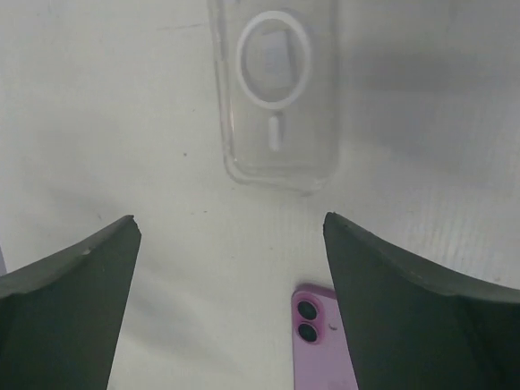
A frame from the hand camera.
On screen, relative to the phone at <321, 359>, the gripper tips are higher.
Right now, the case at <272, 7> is 13.3cm from the gripper tips.
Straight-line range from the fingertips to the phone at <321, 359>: 15.7cm.
